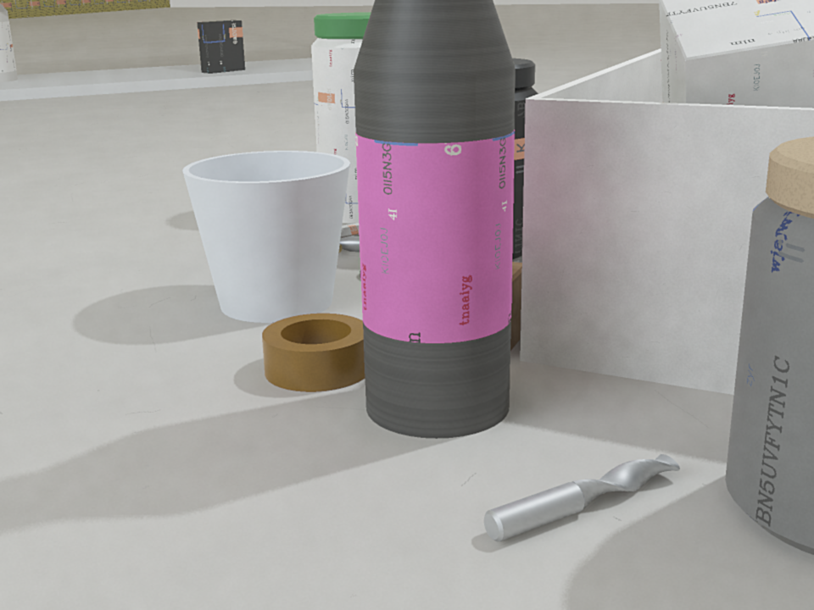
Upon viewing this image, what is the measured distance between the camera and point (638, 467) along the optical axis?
33.0 centimetres

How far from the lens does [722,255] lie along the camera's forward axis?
388 mm

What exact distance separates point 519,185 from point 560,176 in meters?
0.170

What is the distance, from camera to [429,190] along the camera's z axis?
339 millimetres

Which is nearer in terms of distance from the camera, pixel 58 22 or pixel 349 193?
pixel 349 193

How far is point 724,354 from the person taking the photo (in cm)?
40.0

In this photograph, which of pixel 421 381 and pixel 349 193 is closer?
pixel 421 381

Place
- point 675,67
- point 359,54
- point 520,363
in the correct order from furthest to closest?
point 520,363
point 675,67
point 359,54

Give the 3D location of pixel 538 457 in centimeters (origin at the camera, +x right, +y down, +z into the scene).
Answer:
(4.9, 5.7, 35.5)

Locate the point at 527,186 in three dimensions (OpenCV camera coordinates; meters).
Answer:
(0.053, -0.052, 0.415)

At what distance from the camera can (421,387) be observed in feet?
1.197

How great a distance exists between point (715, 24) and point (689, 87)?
33mm

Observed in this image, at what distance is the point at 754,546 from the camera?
298 mm

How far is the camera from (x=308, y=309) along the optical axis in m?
0.503

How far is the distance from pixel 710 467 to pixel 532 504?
0.265 ft

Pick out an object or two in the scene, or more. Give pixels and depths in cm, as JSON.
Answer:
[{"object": "cup", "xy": [270, 230], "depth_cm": 47.4}]

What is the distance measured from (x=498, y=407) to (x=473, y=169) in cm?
9.9

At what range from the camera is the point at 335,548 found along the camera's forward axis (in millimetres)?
302
